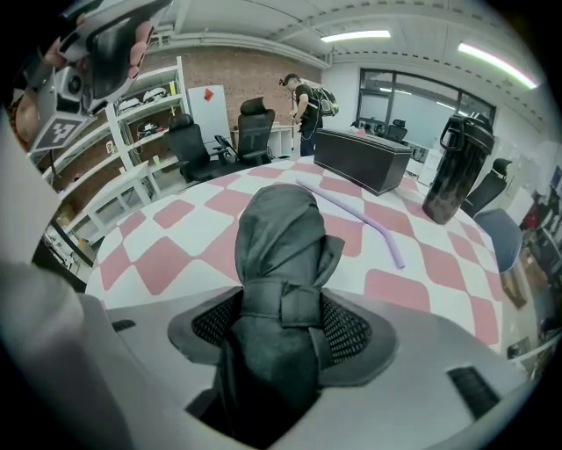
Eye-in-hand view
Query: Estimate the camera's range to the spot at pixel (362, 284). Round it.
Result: roughly 11 centimetres
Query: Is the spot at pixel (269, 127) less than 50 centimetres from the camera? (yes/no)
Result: no
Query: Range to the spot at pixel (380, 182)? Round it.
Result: roughly 21 centimetres
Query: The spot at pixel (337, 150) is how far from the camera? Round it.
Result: roughly 27 centimetres
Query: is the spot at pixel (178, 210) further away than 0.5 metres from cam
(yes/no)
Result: no
